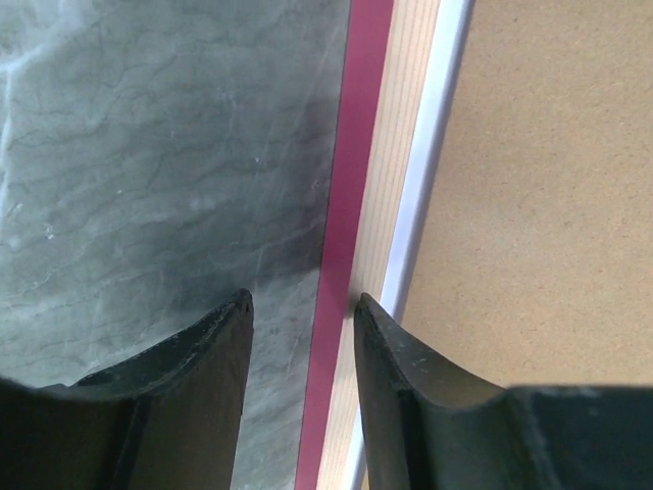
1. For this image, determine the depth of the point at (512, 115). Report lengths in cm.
14.1 cm
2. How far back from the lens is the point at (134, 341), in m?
0.140 m
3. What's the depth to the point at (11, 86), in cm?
9.3 cm
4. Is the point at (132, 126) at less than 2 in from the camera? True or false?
False
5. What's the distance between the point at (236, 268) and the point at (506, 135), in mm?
99 mm
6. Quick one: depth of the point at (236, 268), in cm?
14.5 cm
